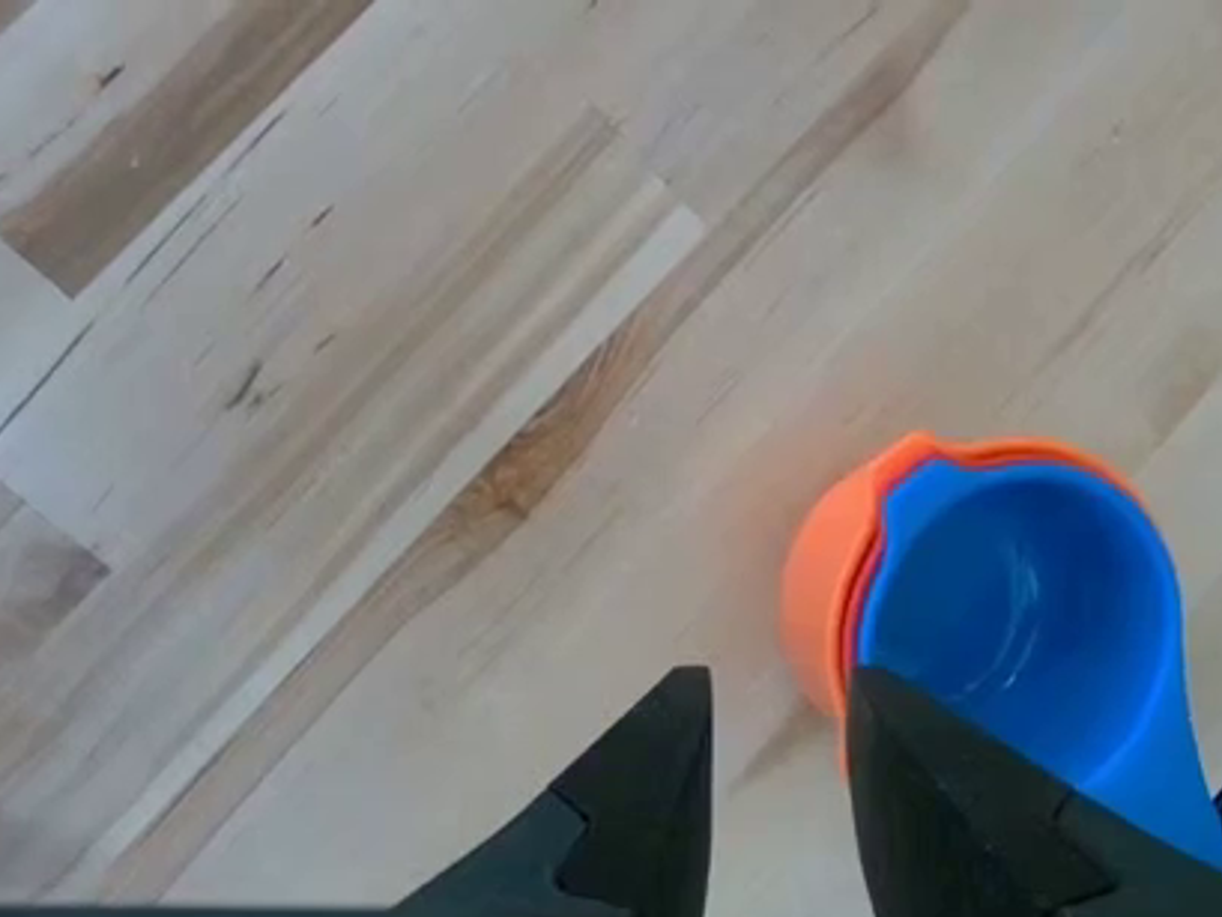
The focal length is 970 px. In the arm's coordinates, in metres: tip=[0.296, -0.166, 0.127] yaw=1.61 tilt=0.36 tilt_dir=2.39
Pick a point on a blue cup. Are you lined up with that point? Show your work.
Blue cup: at (1029, 622)
Spot straight below the gripper: (602, 573)
Gap right in the picture ≈ 0.106 m
Gap up in the picture ≈ -0.015 m
Picture right, in the arm's axes = (cos(yaw), sin(yaw)) = (cos(1.61), sin(1.61)) = (-0.039, 0.999)
Picture up, in the arm's axes = (-sin(yaw), cos(yaw)) = (-0.999, -0.039)
Move = gap right × picture right + gap up × picture up = 0.106 × (-0.039, 0.999) + (-0.015) × (-0.999, -0.039) = (0.011, 0.106) m
New position = tip + move = (0.296, -0.166) + (0.011, 0.106) = (0.307, -0.060) m
Distance to move = √(0.011² + 0.106²) = 0.107 m
Lined up (within 0.02 m)? 0.107 ≥ 0.02, so no
